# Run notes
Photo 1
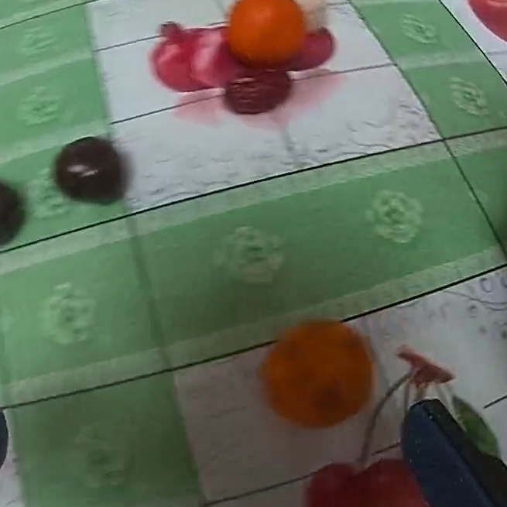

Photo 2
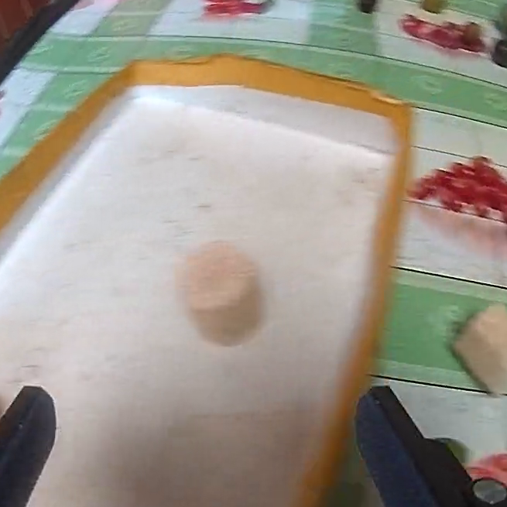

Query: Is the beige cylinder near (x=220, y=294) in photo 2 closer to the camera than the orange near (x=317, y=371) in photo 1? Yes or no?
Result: No.
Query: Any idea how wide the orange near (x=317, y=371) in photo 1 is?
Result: Roughly 3 cm.
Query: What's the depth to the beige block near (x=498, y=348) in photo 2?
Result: Roughly 17 cm.
